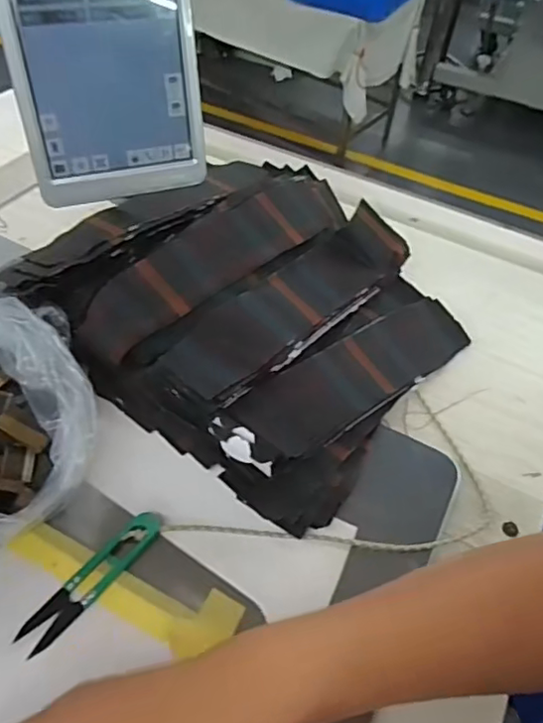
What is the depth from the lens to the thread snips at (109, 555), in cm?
37.3
